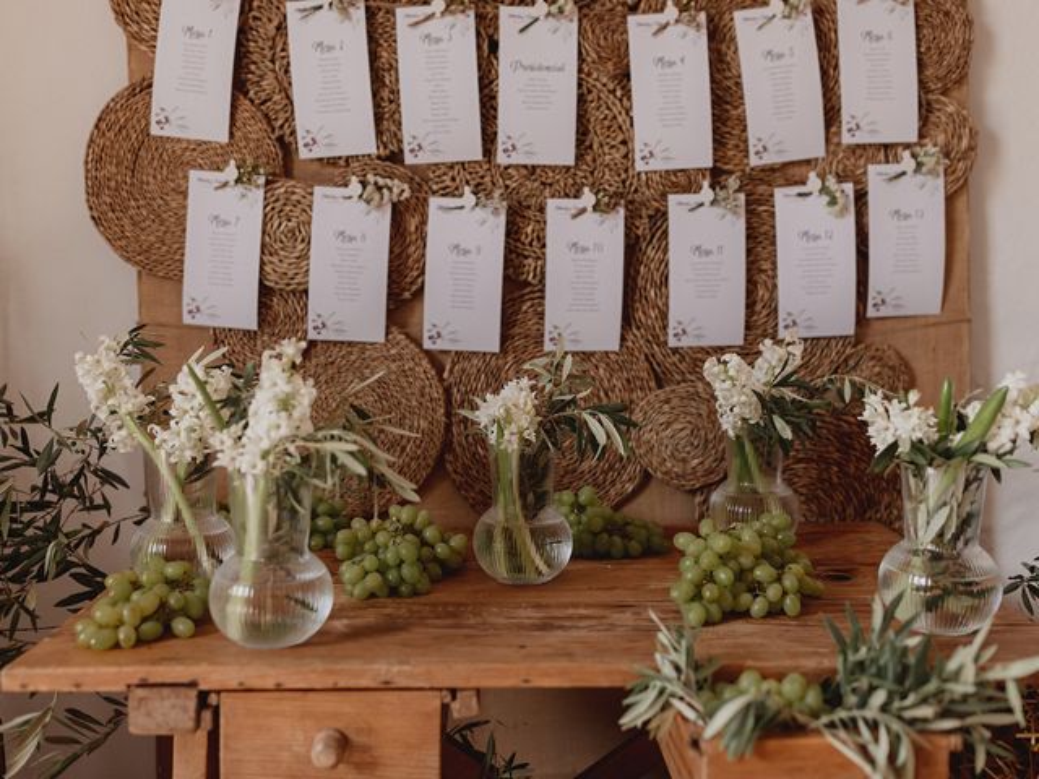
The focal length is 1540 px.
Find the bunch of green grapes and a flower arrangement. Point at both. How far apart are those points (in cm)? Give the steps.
Bunch of green grapes: at (742, 572), depth ≈ 173.5 cm
Flower arrangement: at (143, 416), depth ≈ 174.8 cm
Gap across the image ≈ 70.0 cm
Depth gap = 174.8 − 173.5 = 1.3 cm
Straight-line distance = √(gap across the image² + depth gap²) = √(70.0² + 1.3²) = 70.0 cm
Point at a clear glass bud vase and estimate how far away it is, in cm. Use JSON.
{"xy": [270, 567], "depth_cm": 161.3}
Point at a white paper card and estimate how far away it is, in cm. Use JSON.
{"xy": [536, 88], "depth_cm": 202.5}
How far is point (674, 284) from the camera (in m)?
2.059
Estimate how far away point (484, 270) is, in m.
2.041
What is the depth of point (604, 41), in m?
2.030
